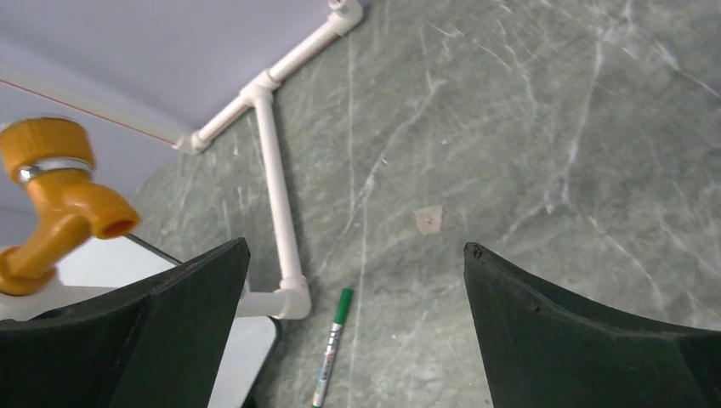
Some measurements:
- distance from camera to the green cap: 43 centimeters
- forward fingertip travel left to the pipe located at (46, 150): 6 centimeters
- lateral correction for the pipe located at (46, 150): 16 centimeters to the left
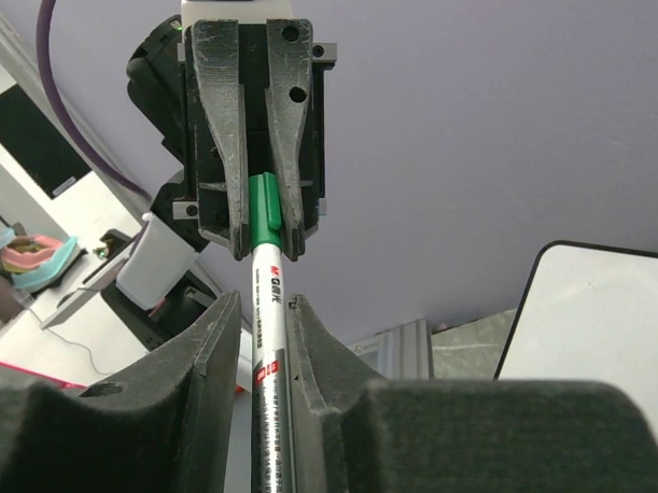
- distance from camera to the green cap: 18 centimeters
- forward fingertip travel left to the whiteboard located at (623, 320): 14 centimeters
- lateral correction for the whiteboard located at (623, 320): 31 centimeters to the right
